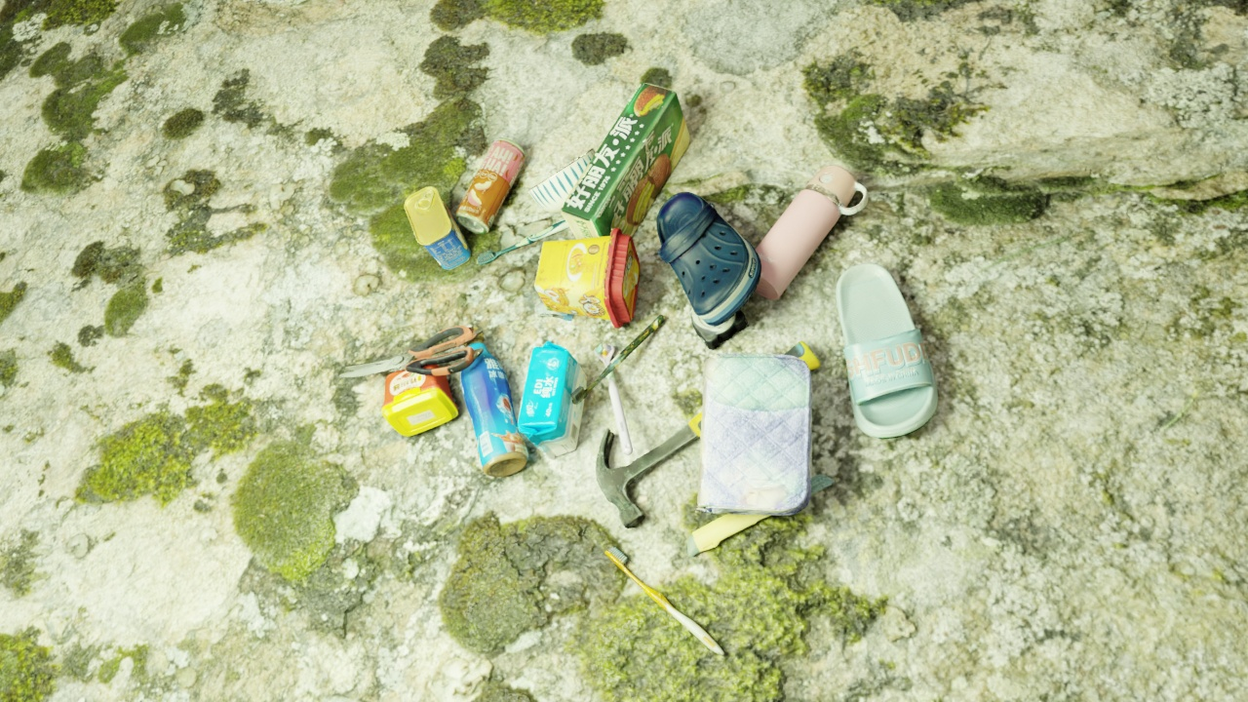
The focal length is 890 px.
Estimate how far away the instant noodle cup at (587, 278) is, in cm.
123.0
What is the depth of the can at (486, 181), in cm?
138.6
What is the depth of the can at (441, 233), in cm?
136.0
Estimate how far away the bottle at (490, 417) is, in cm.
122.6
